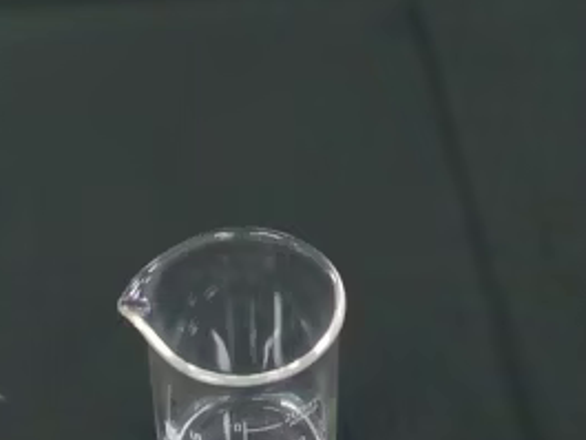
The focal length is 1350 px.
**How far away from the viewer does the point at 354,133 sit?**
63.9 cm from the camera.

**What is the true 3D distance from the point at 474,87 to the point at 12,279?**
Somewhere around 24.5 cm.

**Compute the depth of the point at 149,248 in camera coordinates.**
I'd say 58.7 cm.

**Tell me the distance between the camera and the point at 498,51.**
68.4 cm, roughly.

